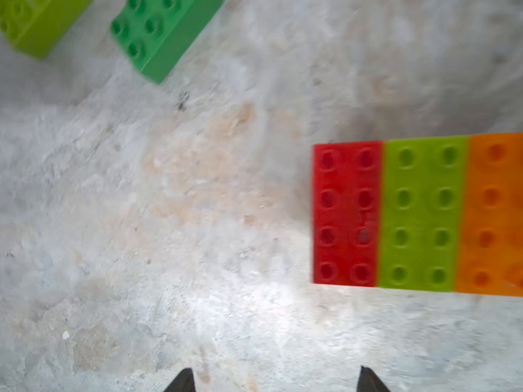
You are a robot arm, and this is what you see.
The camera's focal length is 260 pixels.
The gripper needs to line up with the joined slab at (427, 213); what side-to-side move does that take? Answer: 2.6 in right.
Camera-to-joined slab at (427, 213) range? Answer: 4.5 in.
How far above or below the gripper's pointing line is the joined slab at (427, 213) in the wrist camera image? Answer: 1.7 in up.
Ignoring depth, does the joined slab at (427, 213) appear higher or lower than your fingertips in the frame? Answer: Higher.
